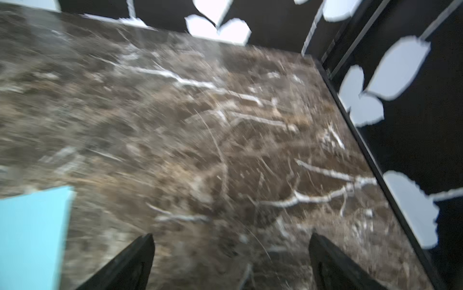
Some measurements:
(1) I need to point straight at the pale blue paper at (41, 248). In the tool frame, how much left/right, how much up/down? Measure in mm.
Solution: 153 mm left, then 37 mm down
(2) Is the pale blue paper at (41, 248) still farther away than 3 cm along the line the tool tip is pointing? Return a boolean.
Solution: False
